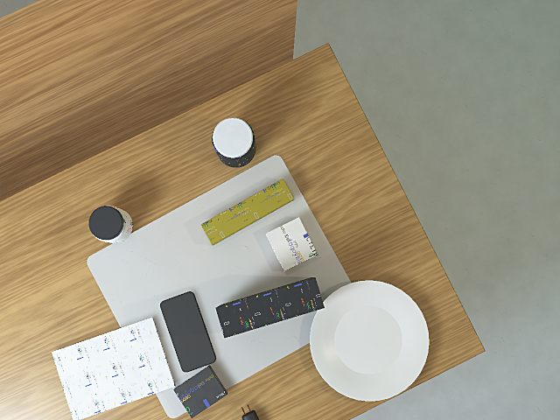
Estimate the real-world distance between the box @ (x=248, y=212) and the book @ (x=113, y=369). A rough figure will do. Roughly 0.4 m
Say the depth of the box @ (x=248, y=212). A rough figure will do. Roughly 1.5 m
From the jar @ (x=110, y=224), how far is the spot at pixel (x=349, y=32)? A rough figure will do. Roughly 1.3 m
